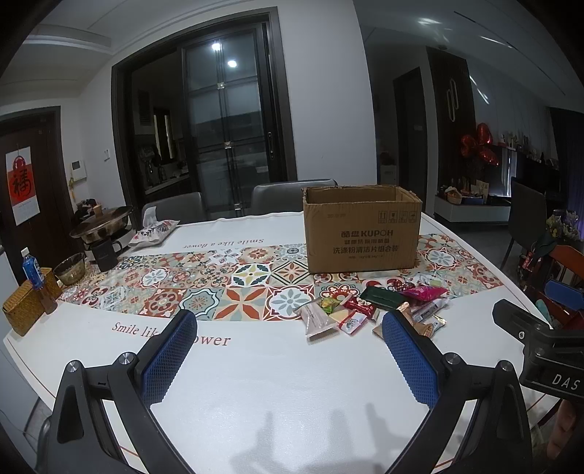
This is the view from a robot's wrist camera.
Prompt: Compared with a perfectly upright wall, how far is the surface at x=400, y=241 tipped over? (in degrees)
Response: 1

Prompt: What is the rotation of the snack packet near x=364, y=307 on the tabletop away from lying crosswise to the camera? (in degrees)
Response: 45

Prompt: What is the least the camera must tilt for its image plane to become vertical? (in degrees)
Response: 24

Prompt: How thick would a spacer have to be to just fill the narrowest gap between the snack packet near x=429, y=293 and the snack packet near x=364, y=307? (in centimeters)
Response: 5

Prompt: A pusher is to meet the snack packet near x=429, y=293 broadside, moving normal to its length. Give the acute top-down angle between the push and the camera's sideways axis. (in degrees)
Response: 70

